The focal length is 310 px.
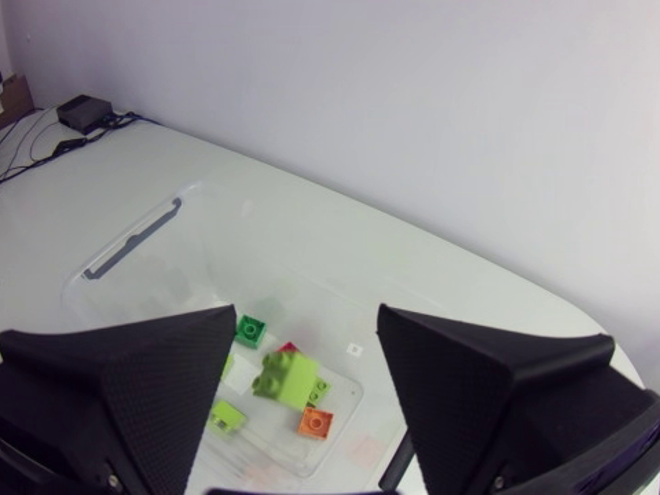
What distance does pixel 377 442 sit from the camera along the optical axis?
0.309 meters

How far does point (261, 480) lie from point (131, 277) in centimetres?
25.3

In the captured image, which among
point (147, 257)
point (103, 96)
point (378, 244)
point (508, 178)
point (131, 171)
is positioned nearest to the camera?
point (147, 257)

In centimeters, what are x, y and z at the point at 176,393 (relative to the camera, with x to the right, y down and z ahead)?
(-3.8, 3.8, 6.7)

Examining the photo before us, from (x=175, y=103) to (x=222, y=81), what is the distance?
18.4cm

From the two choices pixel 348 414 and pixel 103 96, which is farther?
pixel 103 96

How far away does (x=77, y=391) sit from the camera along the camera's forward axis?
3.9cm

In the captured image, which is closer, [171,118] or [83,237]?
[83,237]

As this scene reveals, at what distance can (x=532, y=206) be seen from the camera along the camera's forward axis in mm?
429

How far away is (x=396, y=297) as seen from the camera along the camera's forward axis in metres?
0.248

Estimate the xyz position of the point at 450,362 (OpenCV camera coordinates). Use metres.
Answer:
(0.029, 0.028, 0.068)

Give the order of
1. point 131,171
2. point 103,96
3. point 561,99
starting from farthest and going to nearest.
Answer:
point 103,96 > point 131,171 > point 561,99

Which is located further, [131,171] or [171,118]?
[171,118]

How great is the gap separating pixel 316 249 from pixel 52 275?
461 millimetres

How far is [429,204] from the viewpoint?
0.524m

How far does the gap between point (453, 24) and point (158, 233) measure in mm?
434

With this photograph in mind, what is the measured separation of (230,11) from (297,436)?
65.0 centimetres

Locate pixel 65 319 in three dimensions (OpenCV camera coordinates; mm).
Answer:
(-385, 114, 329)

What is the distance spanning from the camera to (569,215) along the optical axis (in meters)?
0.400

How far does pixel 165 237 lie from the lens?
27.9 centimetres

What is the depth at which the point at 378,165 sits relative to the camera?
520 mm

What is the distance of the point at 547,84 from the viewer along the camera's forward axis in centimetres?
30.0

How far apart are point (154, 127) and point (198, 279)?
570mm
